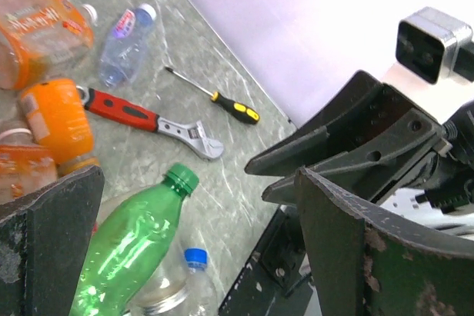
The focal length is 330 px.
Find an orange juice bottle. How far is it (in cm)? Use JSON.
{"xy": [20, 31], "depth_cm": 39.3}
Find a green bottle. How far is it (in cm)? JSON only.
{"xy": [131, 241], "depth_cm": 26.4}
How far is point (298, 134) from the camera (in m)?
0.255
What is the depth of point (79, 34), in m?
0.449
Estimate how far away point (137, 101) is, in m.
0.512
